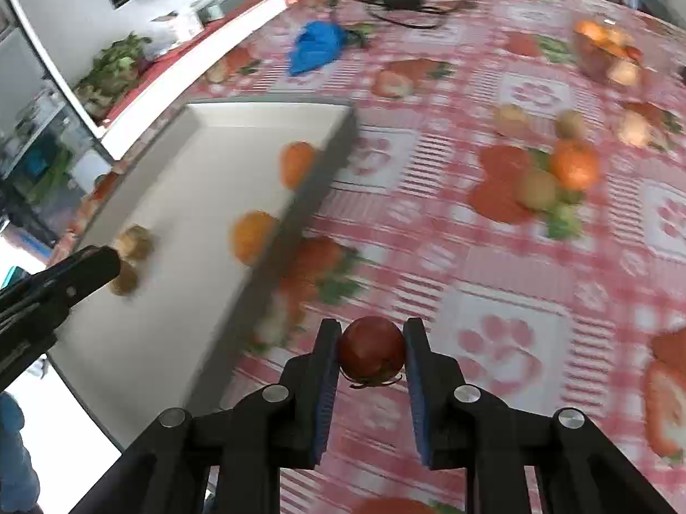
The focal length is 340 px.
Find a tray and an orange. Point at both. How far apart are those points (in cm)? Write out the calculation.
Tray: at (160, 347), depth ~ 19.2 cm
Orange: at (250, 233), depth ~ 19.4 cm
Gap in the image plane ~ 10.4 cm
Depth gap = 19.4 - 19.2 = 0.2 cm
Straight-line distance = sqrt(gap in the image plane**2 + depth gap**2) = sqrt(10.4**2 + 0.2**2) = 10.4 cm
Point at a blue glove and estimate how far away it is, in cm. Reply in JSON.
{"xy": [320, 42], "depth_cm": 38.2}
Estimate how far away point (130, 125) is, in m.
1.222
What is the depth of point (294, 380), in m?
0.082
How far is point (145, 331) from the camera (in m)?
0.200
